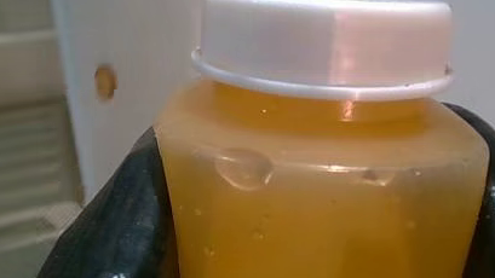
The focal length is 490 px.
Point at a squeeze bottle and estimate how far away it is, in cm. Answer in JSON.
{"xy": [326, 186], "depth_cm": 5.5}
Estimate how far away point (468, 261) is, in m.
0.066
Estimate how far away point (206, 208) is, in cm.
6.1
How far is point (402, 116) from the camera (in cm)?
6.4
